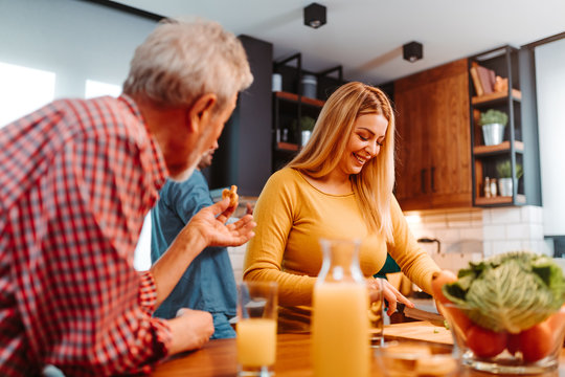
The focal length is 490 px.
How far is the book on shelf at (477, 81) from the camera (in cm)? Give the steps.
Endpoints: (473, 66), (480, 96)
True span ≈ 26.4 cm
Span in pixels = √((480 − 473)² + (96 − 66)²) = 31 px
Depth = focal length × true span / span in pixels = 490 × 26.4 / 31 = 417.3 cm
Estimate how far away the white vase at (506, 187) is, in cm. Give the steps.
Endpoints: (505, 177), (505, 196)
True span ≈ 15.0 cm
Span in pixels = 196 − 177 = 19 px
Depth = focal length × true span / span in pixels = 490 × 15.0 / 19 = 386.8 cm
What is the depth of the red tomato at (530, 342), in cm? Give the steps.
Endpoints: (508, 347), (550, 329)
True span ≈ 7.5 cm
Span in pixels = √((550 − 508)² + (347 − 329)²) = 46 px
Depth = focal length × true span / span in pixels = 490 × 7.5 / 46 = 79.9 cm
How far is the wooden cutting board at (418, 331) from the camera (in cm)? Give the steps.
Endpoints: (384, 327), (452, 335)
True span ≈ 18.0 cm
Span in pixels = √((452 − 384)² + (335 − 327)²) = 68 px
Depth = focal length × true span / span in pixels = 490 × 18.0 / 68 = 129.7 cm
